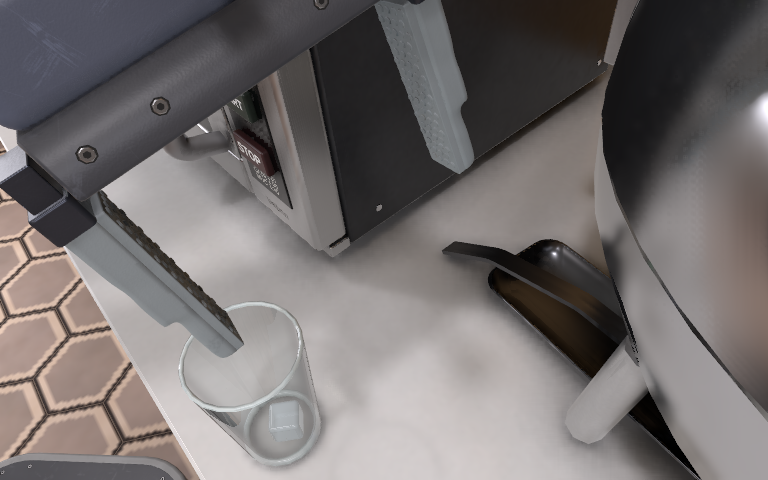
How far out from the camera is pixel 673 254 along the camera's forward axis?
0.16m

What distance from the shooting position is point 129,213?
0.55 m

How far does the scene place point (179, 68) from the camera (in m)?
0.12

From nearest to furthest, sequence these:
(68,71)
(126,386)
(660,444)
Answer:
(68,71), (660,444), (126,386)

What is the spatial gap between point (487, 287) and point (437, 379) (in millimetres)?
98

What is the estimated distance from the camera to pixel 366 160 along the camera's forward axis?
41.6 centimetres

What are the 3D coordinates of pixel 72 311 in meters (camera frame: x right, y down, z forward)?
(-0.951, 0.218, 1.538)

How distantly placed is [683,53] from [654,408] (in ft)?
0.92

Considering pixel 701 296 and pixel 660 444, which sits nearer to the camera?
pixel 701 296

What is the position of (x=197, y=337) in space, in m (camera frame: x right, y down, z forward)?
(-0.067, 0.035, 0.180)

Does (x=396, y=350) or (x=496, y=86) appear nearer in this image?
(x=396, y=350)

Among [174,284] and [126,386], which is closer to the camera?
[174,284]

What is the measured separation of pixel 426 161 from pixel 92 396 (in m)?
1.28

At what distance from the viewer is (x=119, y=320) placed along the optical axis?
17.57 inches

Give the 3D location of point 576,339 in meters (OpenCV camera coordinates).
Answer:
(0.150, 0.077, 0.392)

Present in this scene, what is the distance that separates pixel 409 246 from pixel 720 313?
0.34 meters

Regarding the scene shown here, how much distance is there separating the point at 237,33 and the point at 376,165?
0.30m

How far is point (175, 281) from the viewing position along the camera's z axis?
165 mm

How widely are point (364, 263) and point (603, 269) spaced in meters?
0.21

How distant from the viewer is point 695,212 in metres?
0.14

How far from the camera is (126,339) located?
431 mm

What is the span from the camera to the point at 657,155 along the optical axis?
0.16 metres

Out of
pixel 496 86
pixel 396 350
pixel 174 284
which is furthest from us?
pixel 496 86
